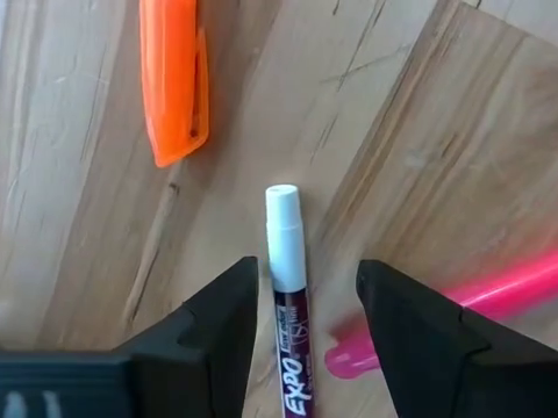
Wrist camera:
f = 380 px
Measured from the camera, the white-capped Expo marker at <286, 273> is 10.0 centimetres away.
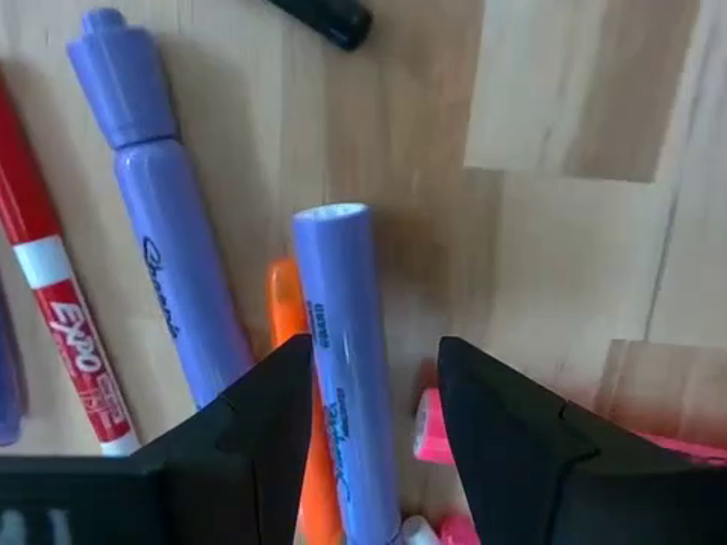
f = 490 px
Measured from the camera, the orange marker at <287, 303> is 12.3 centimetres away.
